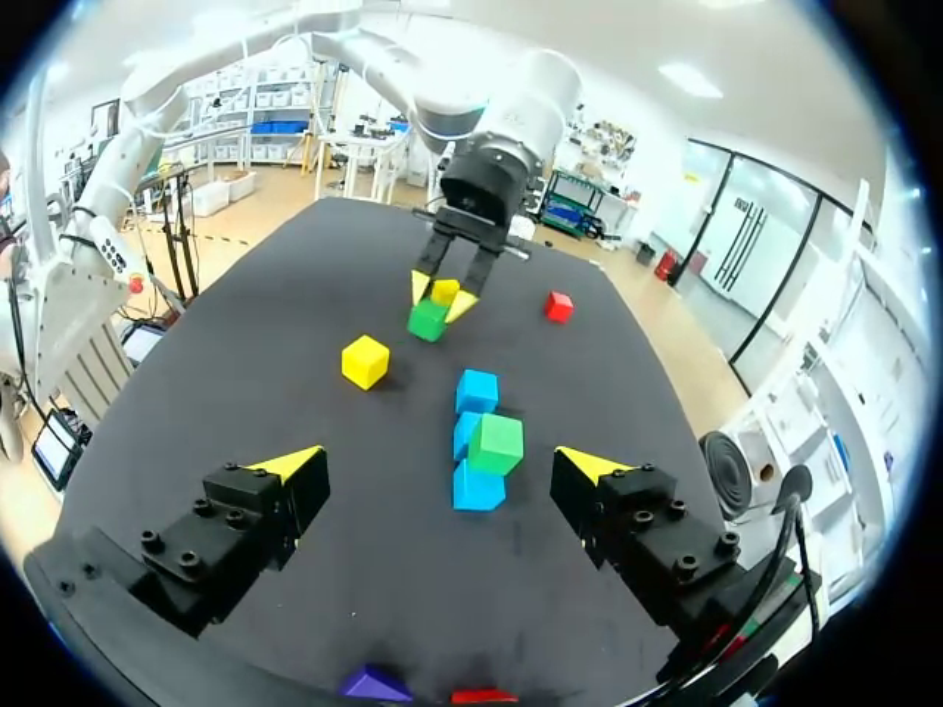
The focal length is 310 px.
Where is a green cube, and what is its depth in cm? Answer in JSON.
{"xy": [495, 449], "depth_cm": 18.6}
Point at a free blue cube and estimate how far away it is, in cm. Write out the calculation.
Position in the image: (476, 396)
Edge pixels: (457, 391), (498, 391)
Span in the image = 498 - 457 = 41 px
True span ≈ 3.5 cm
Distance = focal length × true span / span in the image = 310 × 3.5 / 41 = 26.5 cm
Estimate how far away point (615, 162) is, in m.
3.52
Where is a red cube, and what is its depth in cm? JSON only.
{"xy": [557, 308], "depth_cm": 42.8}
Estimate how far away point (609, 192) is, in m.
3.60
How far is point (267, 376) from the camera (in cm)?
24.7
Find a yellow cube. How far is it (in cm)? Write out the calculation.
Position in the image: (364, 360)
Edge pixels: (348, 377), (381, 345)
Span in the image = √((381 - 348)² + (377 - 345)²) = 46 px
True span ≈ 4.1 cm
Distance = focal length × true span / span in the image = 310 × 4.1 / 46 = 27.6 cm
